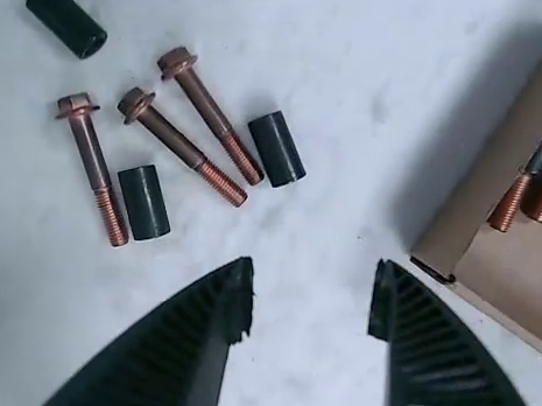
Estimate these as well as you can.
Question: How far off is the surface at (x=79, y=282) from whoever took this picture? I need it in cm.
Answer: 25.7 centimetres.

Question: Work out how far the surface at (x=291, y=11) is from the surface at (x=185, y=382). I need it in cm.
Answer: 19.6 centimetres.

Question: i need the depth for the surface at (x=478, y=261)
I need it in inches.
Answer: 10.0 inches.

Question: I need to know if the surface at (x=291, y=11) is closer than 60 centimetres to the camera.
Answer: Yes.

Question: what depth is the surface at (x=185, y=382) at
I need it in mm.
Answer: 90 millimetres.

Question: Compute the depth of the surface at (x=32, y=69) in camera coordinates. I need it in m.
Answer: 0.246 metres.

